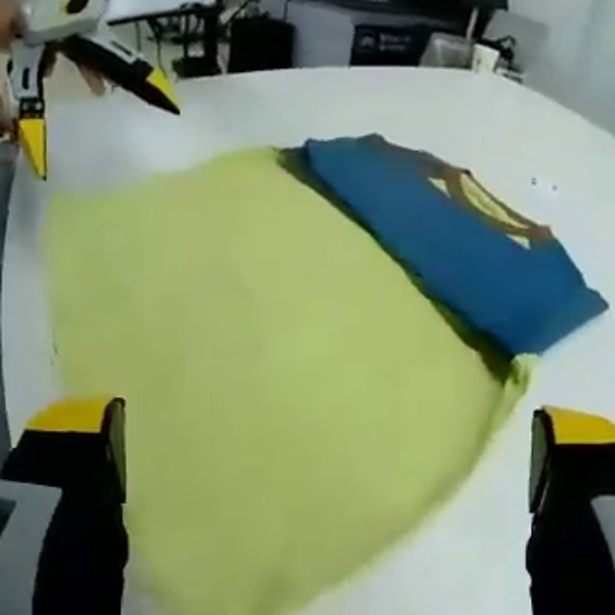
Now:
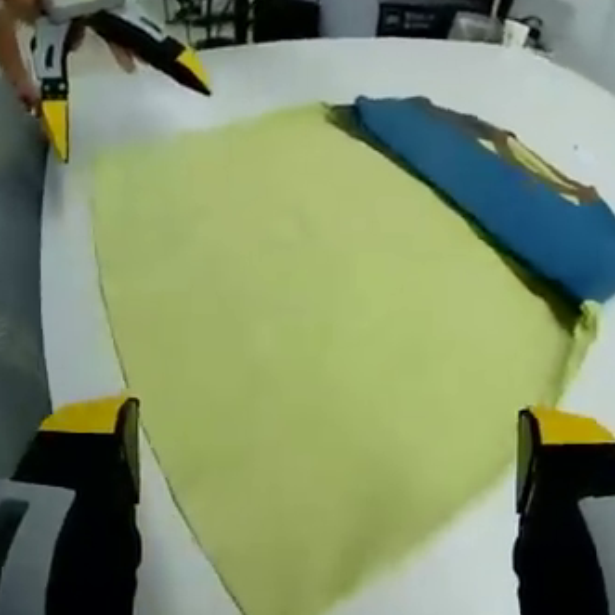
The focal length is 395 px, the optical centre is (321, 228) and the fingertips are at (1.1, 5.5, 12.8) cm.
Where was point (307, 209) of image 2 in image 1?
[246, 259]
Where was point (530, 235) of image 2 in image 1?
[468, 283]
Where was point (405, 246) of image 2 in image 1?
[339, 297]
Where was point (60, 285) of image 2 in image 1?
[19, 324]
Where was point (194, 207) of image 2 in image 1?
[141, 255]
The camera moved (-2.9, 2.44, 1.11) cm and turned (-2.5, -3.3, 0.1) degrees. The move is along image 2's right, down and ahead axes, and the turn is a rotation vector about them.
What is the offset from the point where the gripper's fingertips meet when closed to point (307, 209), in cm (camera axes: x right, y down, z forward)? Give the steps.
Same point in image 1: (246, 259)
Lens distortion: small
With the camera's turn undone = (246, 259) rotated by (2.5, 3.3, -0.1) degrees = (270, 242)
Shift in x = 270 - 307 = -37 px
Pixels from centre = 270 - 321 = -51 px
Depth = (focal length × move right - pixels from centre × move ahead) / shift = (395 × (-2.9) - (-51) × 1.11) / (-37) = (-1145.5 - (-56.61)) / (-37) = -1088.89 / (-37) = 29.4 cm
Right of the camera = (x - centre x) × depth / focal length = (307 - 321) × 29.4 / 395 = -1.0 cm
Down from the camera = (y - centre y) × depth / focal length = (209 - 228) × 29.4 / 395 = -1.4 cm
Offset = (right, down, depth) - fingertips = (-1.0, -1.4, 29.4) - (1.1, 5.5, 12.8) = (-2.1, -6.9, 16.6) cm
Would closing now pinch that exact spot? no
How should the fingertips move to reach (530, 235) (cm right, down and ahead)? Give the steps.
Same point in image 1: (468, 283)
Lens distortion: too large to triangulate
Depth by eye ≈ 27.4 cm
Right of the camera ≈ 16.1 cm
Down from the camera ≈ 0.5 cm
Offset = (right, down, depth) - fingertips = (16.1, 0.5, 27.4) - (1.1, 5.5, 12.8) = (15.0, -5.0, 14.6) cm
Would closing now pinch that exact spot? no
